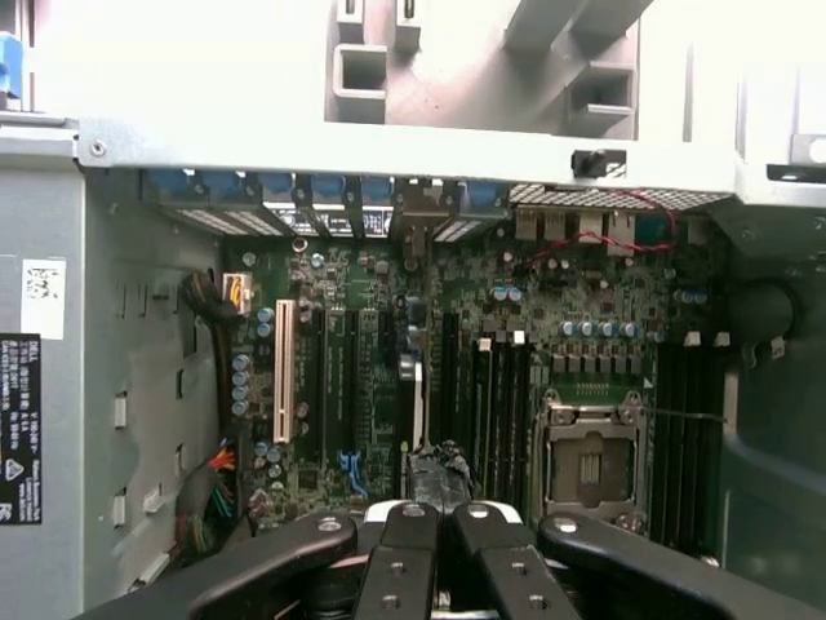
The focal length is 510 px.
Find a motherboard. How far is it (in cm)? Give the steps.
Position in the image: (509, 345)
Edge pixels: (233, 371), (656, 369)
Apparent size = √((656 − 233)² + (371 − 369)²) = 423 px
Physical size ≈ 27.2 cm
Distance = focal length × physical size / apparent size = 510 × 27.2 / 423 = 32.8 cm
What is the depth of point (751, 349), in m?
0.32
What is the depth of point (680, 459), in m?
0.34
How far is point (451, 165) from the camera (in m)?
0.17
